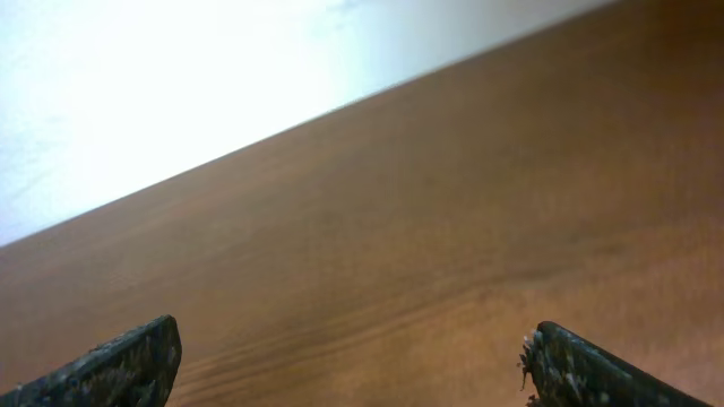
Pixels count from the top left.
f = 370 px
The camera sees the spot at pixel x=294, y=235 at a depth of 37.5cm.
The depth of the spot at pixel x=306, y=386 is 24.4cm.
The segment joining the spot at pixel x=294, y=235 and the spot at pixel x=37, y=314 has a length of 32.4cm.
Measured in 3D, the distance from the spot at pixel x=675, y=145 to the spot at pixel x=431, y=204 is 20.3cm.
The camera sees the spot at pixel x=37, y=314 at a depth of 42.1cm.
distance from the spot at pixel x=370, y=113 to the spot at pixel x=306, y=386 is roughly 39.5cm
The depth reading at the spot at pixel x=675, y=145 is 29.8cm.
